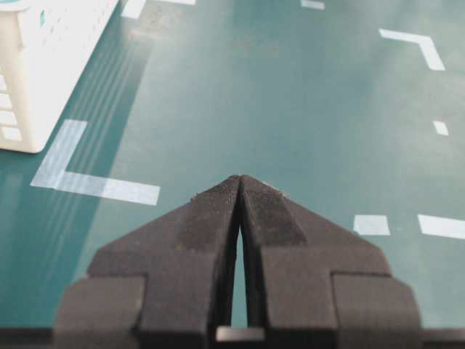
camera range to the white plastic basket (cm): 31.5
